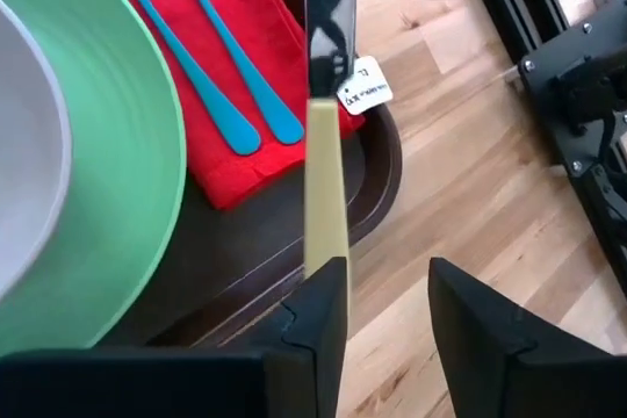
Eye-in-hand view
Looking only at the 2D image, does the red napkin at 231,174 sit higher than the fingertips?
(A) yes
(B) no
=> A
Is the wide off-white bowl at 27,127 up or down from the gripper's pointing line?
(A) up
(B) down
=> A
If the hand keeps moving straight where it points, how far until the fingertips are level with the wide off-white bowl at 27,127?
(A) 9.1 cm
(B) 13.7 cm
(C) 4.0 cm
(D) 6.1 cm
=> A
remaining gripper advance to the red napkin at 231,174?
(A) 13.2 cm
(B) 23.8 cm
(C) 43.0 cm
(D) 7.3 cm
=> A
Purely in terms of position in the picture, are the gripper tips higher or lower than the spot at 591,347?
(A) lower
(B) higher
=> B
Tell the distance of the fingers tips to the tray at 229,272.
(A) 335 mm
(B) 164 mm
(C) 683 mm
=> B
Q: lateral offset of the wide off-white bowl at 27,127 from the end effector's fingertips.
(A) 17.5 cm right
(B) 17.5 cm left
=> B
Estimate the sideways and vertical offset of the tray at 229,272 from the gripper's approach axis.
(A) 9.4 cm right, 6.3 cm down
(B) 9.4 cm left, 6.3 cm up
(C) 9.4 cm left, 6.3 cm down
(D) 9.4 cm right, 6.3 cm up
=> C
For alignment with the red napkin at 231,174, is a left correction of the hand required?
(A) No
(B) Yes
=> B
